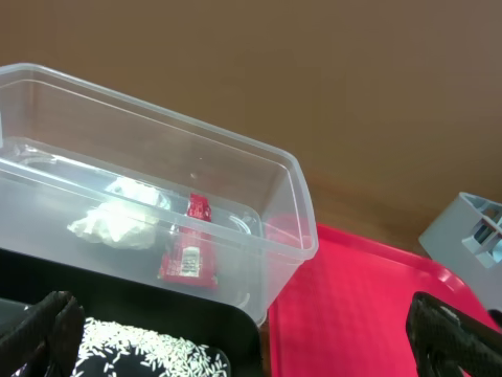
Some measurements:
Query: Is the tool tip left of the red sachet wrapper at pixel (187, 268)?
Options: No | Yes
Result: No
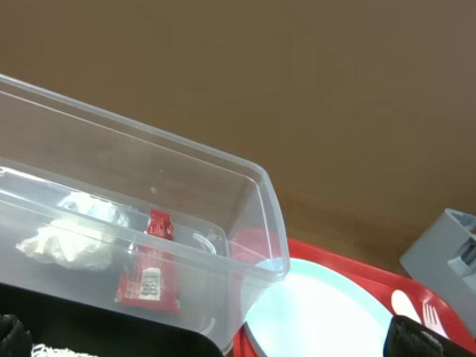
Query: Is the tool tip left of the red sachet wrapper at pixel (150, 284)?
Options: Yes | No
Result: No
